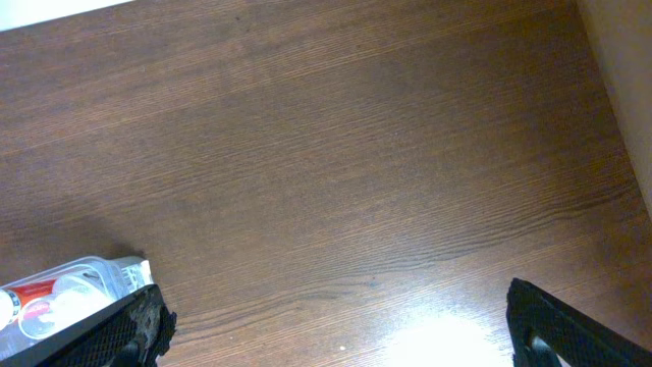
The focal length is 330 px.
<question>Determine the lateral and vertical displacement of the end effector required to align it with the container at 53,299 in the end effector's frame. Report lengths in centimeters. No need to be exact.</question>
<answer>Shift 23 cm left and 13 cm down.</answer>
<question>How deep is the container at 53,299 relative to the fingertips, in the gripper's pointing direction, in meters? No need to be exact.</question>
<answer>Close to 0.13 m.</answer>
